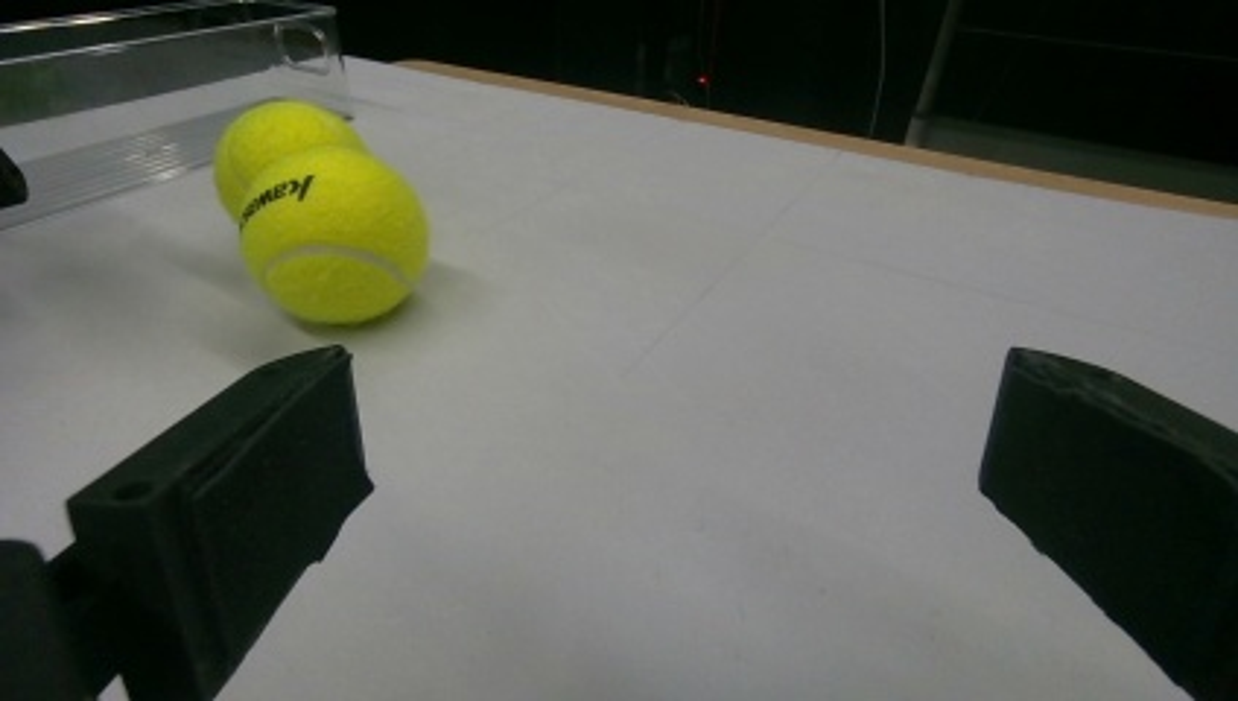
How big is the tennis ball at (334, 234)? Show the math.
Actual size ≈ 6.2 cm
Edges: (334, 147), (334, 322)
Size in the image = 322 − 147 = 175 px
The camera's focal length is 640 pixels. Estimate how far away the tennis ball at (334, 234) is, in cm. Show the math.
Depth = focal length × actual size / size in the image = 640 × 6.2 / 175 = 22.7 cm
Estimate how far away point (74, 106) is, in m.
0.320
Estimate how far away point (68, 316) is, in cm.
25.0
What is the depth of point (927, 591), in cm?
16.0
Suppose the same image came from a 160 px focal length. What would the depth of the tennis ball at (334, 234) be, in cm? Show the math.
Depth = focal length × actual size / size in the image = 160 × 6.2 / 175 = 5.7 cm
